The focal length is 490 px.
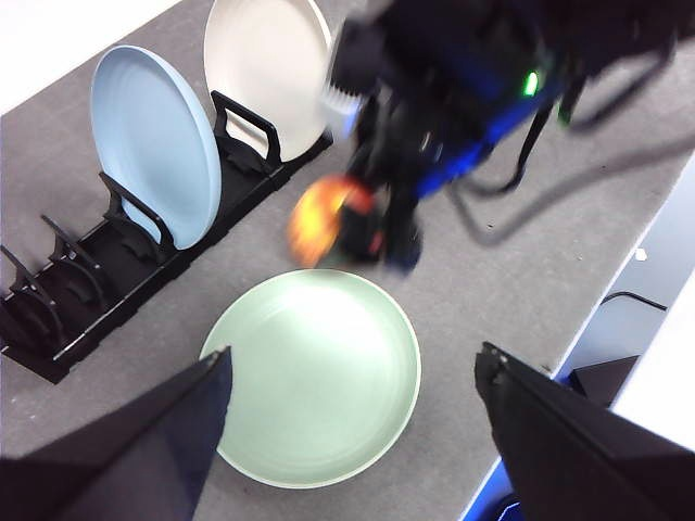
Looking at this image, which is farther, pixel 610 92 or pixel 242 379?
pixel 610 92

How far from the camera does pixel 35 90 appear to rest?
0.736 m

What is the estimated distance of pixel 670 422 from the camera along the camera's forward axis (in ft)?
1.344

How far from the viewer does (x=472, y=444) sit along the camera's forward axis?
0.421 metres

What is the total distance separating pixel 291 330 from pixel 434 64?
302 mm

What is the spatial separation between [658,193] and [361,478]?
0.436m

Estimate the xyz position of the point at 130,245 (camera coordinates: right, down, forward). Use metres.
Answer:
(-0.245, -0.017, 0.539)

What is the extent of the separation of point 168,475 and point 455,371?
1.269ft

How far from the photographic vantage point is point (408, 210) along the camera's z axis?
35.4 centimetres

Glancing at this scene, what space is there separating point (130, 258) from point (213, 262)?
9.0cm

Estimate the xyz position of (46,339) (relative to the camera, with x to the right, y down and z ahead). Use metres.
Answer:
(-0.299, 0.075, 0.478)

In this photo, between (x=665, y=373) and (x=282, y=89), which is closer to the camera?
(x=665, y=373)

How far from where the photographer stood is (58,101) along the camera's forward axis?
71.8cm

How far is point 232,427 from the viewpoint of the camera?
1.453 feet

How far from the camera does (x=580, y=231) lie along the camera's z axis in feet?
1.724

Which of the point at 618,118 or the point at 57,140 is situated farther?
the point at 57,140

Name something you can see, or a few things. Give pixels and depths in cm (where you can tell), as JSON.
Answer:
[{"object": "green plate", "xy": [314, 376], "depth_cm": 46.0}, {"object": "carried apple", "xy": [326, 218]}, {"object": "rack", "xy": [119, 270], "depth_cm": 53.4}]

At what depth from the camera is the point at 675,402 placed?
41.8 cm
